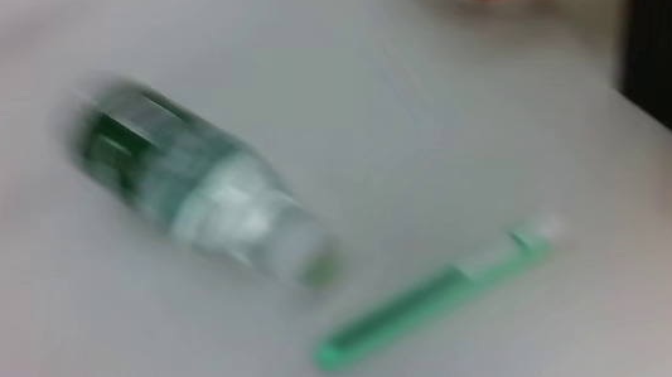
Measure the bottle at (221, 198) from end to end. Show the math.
Actual size ≈ 14.4 cm
Opposite edges: (87, 109), (327, 269)
Apparent size = √((327 - 87)² + (269 - 109)²) = 288 px
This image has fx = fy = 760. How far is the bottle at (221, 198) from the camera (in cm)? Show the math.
Depth = focal length · actual size / apparent size = 760 · 14.4 / 288 = 38.0 cm
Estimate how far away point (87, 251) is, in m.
0.411
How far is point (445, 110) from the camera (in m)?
0.412
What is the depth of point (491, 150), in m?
0.390
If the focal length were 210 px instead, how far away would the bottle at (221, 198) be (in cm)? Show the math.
Depth = focal length · actual size / apparent size = 210 · 14.4 / 288 = 10.5 cm
